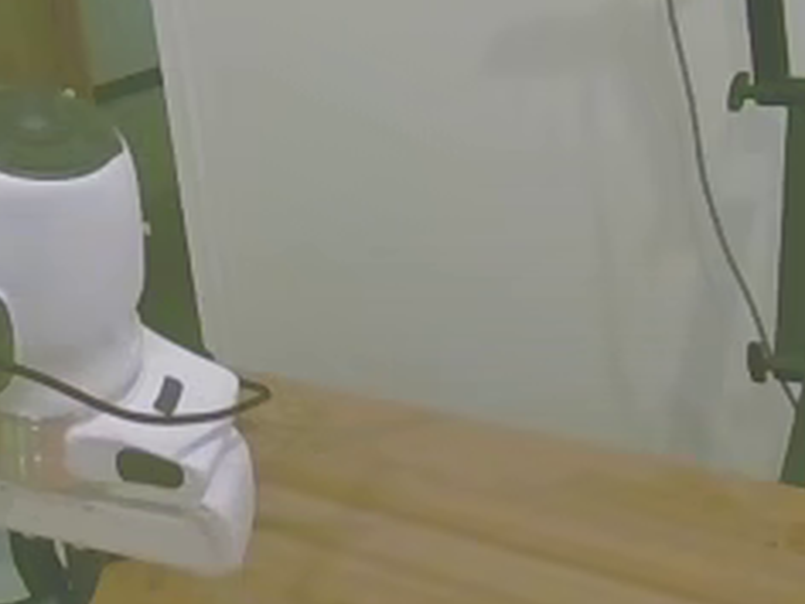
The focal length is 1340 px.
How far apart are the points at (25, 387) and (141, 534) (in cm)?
12.7
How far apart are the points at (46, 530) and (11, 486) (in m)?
0.034
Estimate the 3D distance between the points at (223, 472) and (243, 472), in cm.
1.6
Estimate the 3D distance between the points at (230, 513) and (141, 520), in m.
0.052
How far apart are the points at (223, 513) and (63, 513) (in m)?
0.090
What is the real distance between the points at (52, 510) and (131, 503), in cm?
4.4
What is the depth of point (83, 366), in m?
0.579
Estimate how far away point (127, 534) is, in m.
0.664
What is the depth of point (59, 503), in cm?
66.2
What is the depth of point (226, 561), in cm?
65.6
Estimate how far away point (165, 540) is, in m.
0.660
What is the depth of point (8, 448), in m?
0.603
